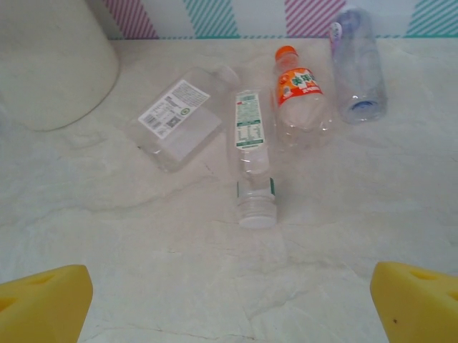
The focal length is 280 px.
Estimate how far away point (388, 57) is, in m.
0.384
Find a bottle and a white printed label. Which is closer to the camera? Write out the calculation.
Bottle: at (358, 76), depth ≈ 32.3 cm
White printed label: at (183, 99), depth ≈ 37.1 cm
Comparison: 32.3 < 37.1
Closer to the camera: bottle
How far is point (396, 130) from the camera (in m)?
0.329
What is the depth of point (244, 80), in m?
0.432
